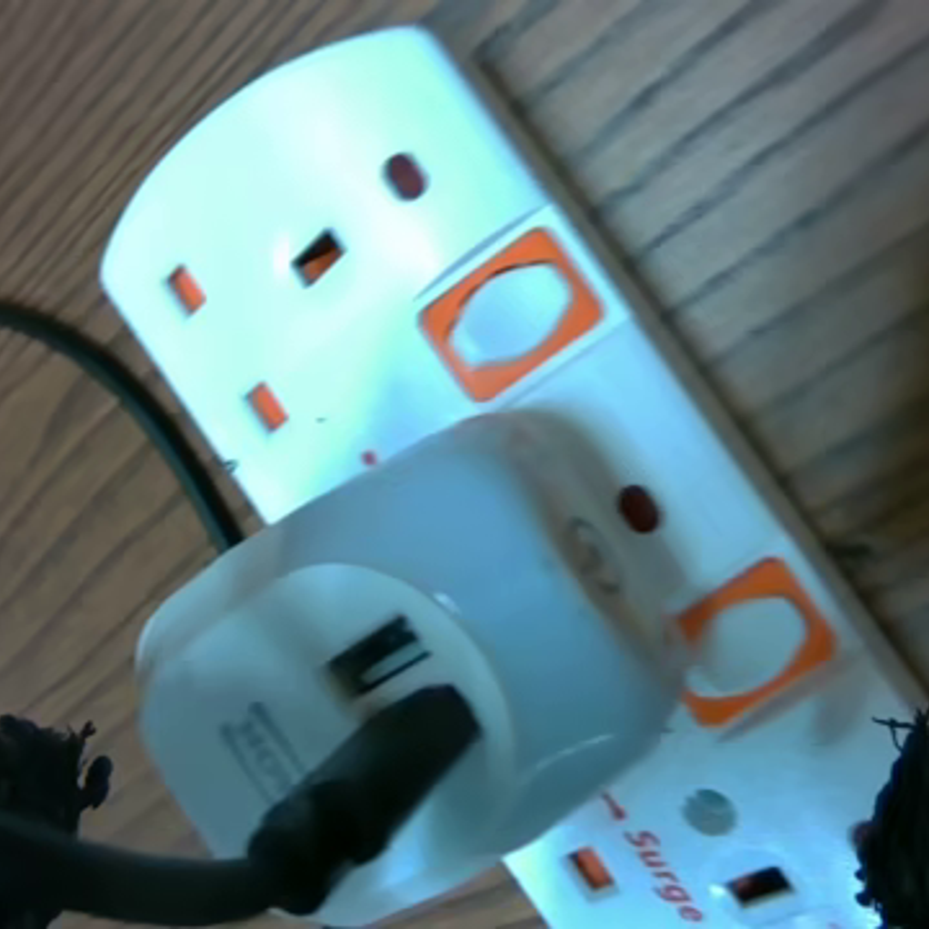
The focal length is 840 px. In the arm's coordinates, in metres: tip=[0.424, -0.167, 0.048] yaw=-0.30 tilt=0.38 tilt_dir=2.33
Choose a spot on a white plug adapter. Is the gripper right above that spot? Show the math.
White plug adapter: at (447, 633)
Where the gripper would land: (486, 768)
Error right in the picture ~ -0.002 m
Error up in the picture ~ 0.019 m
Picture right, in the arm's axes = (cos(yaw), sin(yaw)) = (cos(-0.30), sin(-0.30)) = (0.955, -0.296)
Picture up, in the arm's axes = (-sin(yaw), cos(yaw)) = (0.296, 0.955)
Move = error right * picture right + error up * picture up = -0.002 * (0.955, -0.296) + 0.019 * (0.296, 0.955) = (0.004, 0.019) m
Target = tip + move = (0.424, -0.167) + (0.004, 0.019) = (0.428, -0.148) m
Distance to move = sqrt(0.004**2 + 0.019**2) = 0.019 m
Lined up (within 0.02 m)? 0.019 < 0.02, so yes
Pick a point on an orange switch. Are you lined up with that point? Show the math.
Orange switch: at (509, 326)
Where the gripper would land: (486, 768)
Error right in the picture ~ -0.007 m (measured in the arm's xy plane; from this camera angle, the point appears right of the landing spot)
Error up in the picture ~ 0.047 m
Picture right, in the arm's axes = (cos(yaw), sin(yaw)) = (cos(-0.30), sin(-0.30)) = (0.955, -0.296)
Picture up, in the arm's axes = (-sin(yaw), cos(yaw)) = (0.296, 0.955)
Move = error right * picture right + error up * picture up = -0.007 * (0.955, -0.296) + 0.047 * (0.296, 0.955) = (0.007, 0.047) m
Target = tip + move = (0.424, -0.167) + (0.007, 0.047) = (0.431, -0.120) m
Distance to move = sqrt(0.007**2 + 0.047**2) = 0.048 m
Lined up (within 0.02 m)? 0.048 >= 0.02, so no
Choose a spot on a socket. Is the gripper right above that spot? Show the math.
Socket: at (313, 179)
Where the gripper would land: (486, 768)
Error right in the picture ~ -0.036 m
Error up in the picture ~ 0.067 m
Picture right, in the arm's axes = (cos(yaw), sin(yaw)) = (cos(-0.30), sin(-0.30)) = (0.955, -0.296)
Picture up, in the arm's axes = (-sin(yaw), cos(yaw)) = (0.296, 0.955)
Move = error right * picture right + error up * picture up = -0.036 * (0.955, -0.296) + 0.067 * (0.296, 0.955) = (-0.015, 0.075) m
Target = tip + move = (0.424, -0.167) + (-0.015, 0.075) = (0.409, -0.092) m
Distance to move = sqrt((-0.015)**2 + 0.075**2) = 0.076 m
Lined up (within 0.02 m)? 0.076 >= 0.02, so no
